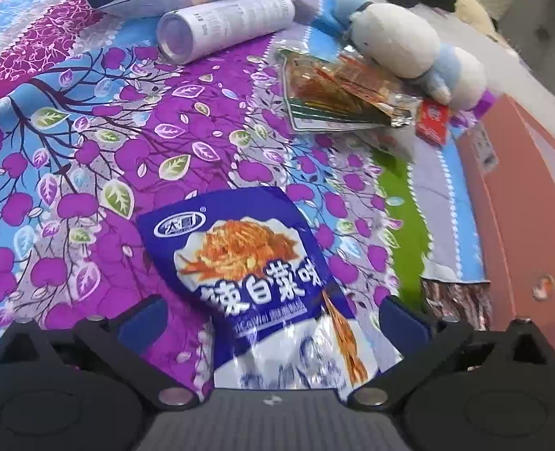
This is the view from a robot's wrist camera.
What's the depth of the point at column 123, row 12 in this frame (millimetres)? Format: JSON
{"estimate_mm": 263}
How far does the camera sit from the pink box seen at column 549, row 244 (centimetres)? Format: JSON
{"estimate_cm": 23.4}
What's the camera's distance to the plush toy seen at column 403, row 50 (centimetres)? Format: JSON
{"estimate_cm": 38.2}
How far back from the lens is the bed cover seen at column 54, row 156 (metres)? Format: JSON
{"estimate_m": 0.188}
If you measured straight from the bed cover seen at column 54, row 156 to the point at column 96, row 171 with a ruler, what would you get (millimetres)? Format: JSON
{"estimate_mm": 35}
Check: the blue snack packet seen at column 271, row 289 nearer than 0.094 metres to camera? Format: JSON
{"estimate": false}
